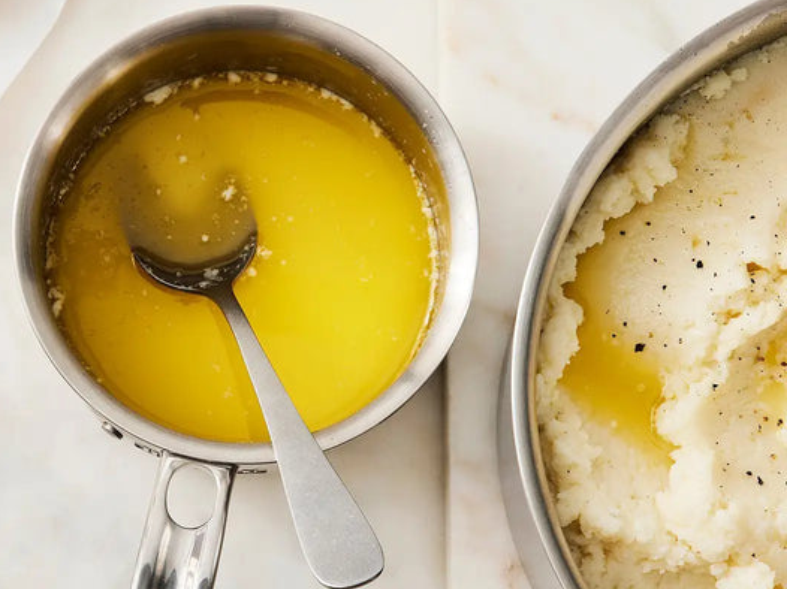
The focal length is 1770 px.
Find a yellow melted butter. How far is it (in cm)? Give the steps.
Pixel: (295, 277)
Endpoints: (47, 271), (433, 241)
Span in the image = sqrt((433 - 47)**2 + (271 - 241)**2) = 387 px
Real span ~ 12.6 cm
Depth = focal length * real span / span in the image = 1770 * 12.6 / 387 = 57.6 cm
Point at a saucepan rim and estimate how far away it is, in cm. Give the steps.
Pixel: (319, 42)
Endpoints: (23, 280), (467, 163)
Span in the image = sqrt((467 - 23)**2 + (280 - 163)**2) = 459 px
Real span ~ 14.5 cm
Depth = focal length * real span / span in the image = 1770 * 14.5 / 459 = 55.9 cm
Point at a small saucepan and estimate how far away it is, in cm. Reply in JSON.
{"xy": [195, 456], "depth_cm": 55.2}
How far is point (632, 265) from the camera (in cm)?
56.6
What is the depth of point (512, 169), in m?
0.61
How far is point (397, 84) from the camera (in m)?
0.56
